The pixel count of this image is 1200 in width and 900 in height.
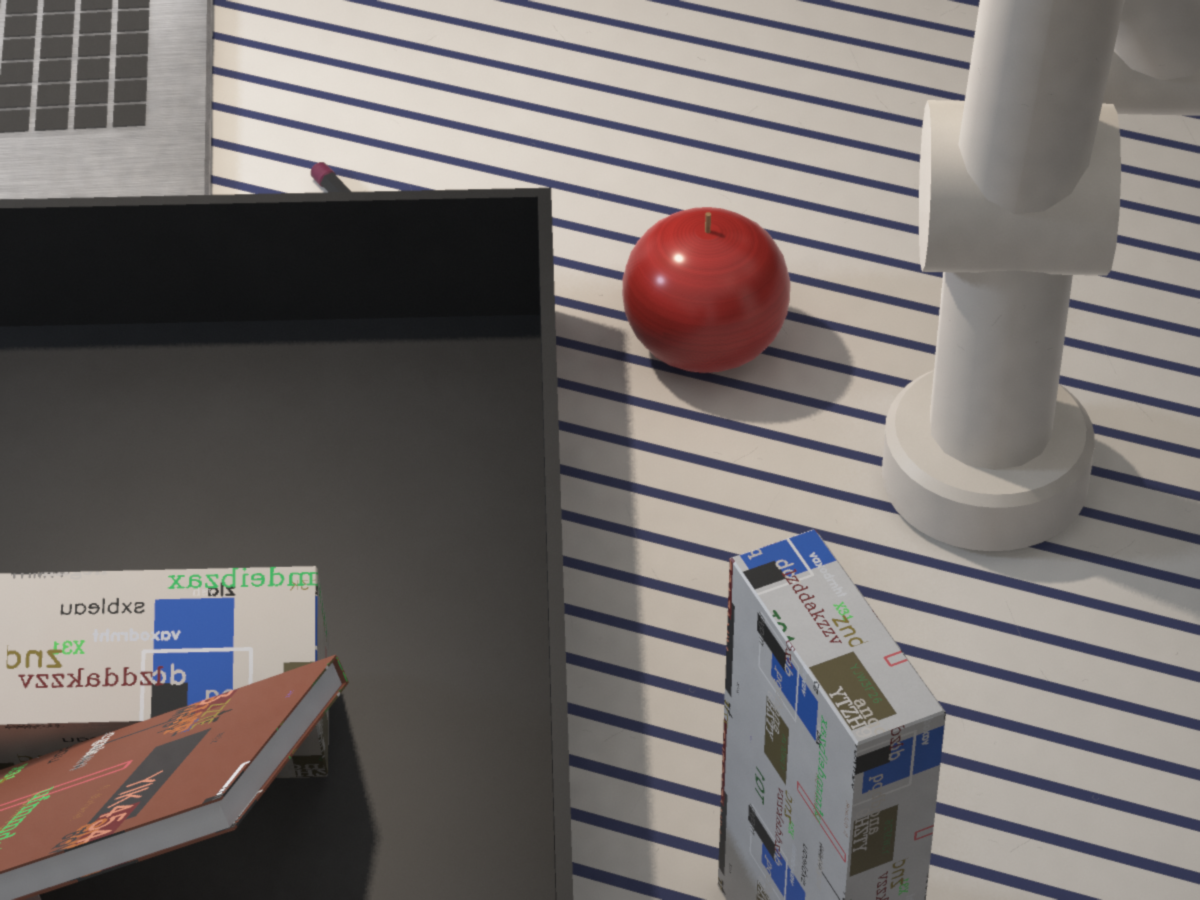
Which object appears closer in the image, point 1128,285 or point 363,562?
point 363,562

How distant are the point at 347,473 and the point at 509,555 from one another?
8.8cm

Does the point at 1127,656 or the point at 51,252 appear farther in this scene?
the point at 51,252

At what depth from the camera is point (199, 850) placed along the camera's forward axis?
1.33 metres

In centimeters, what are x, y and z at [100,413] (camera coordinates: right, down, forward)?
(-22.5, -1.6, 151.0)

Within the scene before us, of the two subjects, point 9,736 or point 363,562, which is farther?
point 363,562

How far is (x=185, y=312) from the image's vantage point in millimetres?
1548

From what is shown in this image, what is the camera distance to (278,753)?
3.910 ft

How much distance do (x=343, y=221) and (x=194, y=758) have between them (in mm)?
381

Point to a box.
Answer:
(821, 738)

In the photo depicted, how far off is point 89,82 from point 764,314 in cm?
38.8

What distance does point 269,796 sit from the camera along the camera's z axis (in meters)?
1.35

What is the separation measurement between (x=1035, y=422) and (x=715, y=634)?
6.45 inches

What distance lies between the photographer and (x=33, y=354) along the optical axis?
1537 millimetres

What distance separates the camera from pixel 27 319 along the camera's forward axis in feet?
5.08

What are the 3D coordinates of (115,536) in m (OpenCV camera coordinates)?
(-0.211, 0.038, 1.455)

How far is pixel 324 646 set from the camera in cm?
135.5

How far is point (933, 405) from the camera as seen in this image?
4.733 ft
